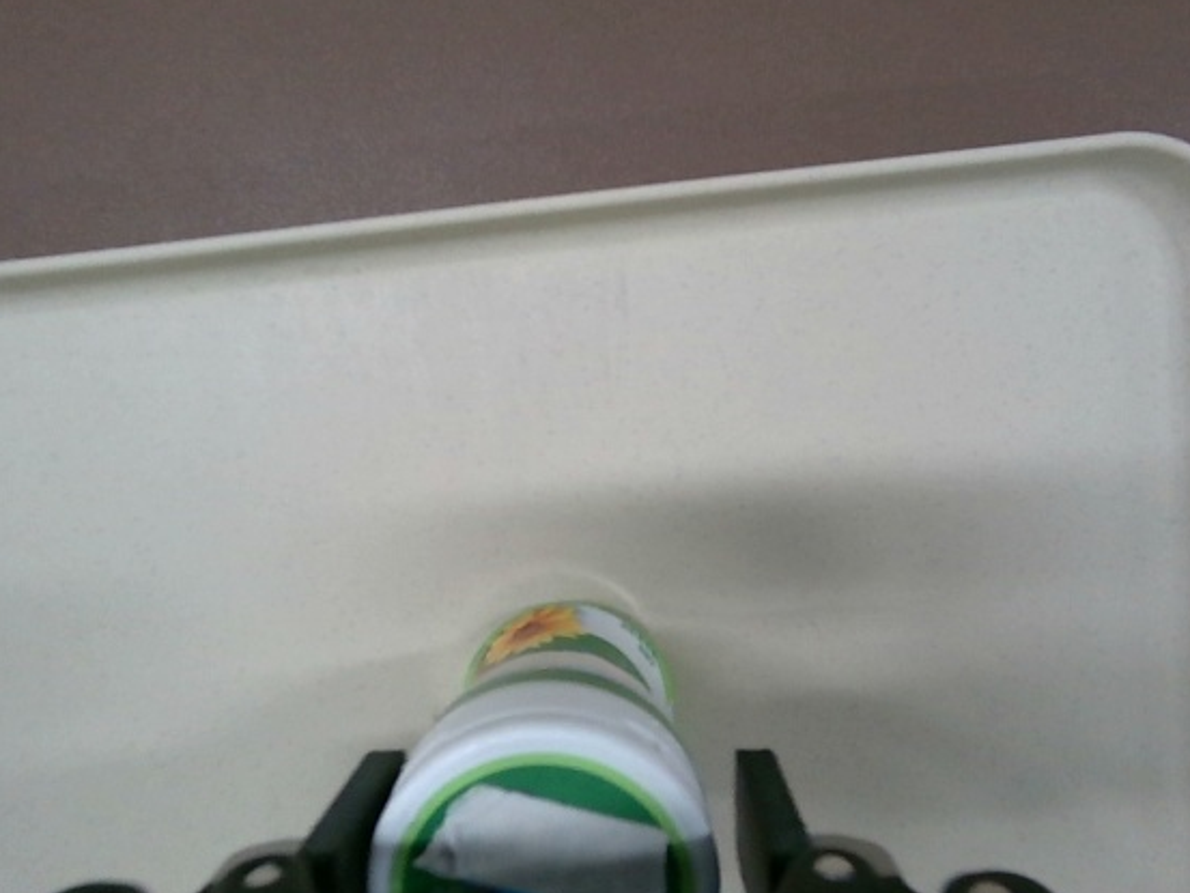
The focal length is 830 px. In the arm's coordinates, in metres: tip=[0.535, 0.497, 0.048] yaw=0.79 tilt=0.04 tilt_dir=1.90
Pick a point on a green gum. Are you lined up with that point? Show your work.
Green gum: pixel (545, 857)
Going straight down, the gripper lands at: (573, 776)
Gap right in the picture ≈ -0.002 m
Gap up in the picture ≈ 0.001 m
Picture right, in the arm's axes = (cos(yaw), sin(yaw)) = (cos(0.79), sin(0.79)) = (0.704, 0.710)
Picture up, in the arm's axes = (-sin(yaw), cos(yaw)) = (-0.710, 0.704)
Move = gap right × picture right + gap up × picture up = -0.002 × (0.704, 0.710) + 0.001 × (-0.710, 0.704) = (-0.002, -0.001) m
New position = tip + move = (0.535, 0.497) + (-0.002, -0.001) = (0.533, 0.496) m
Distance to move = √((-0.002)² + (-0.001)²) = 0.002 m
Lined up (within 0.02 m)? 0.002 < 0.02, so yes
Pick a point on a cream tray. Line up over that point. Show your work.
Cream tray: pixel (894, 405)
Going straight down, the gripper lands at: (573, 776)
Gap right in the picture ≈ 0.077 m
Gap up in the picture ≈ 0.068 m
Picture right, in the arm's axes = (cos(yaw), sin(yaw)) = (cos(0.79), sin(0.79)) = (0.704, 0.710)
Picture up, in the arm's axes = (-sin(yaw), cos(yaw)) = (-0.710, 0.704)
Move = gap right × picture right + gap up × picture up = 0.077 × (0.704, 0.710) + 0.068 × (-0.710, 0.704) = (0.006, 0.103) m
New position = tip + move = (0.535, 0.497) + (0.006, 0.103) = (0.541, 0.600) m
Distance to move = √(0.006² + 0.103²) = 0.103 m
Lined up to begin with (within 0.02 m)? 0.103 ≥ 0.02, so no
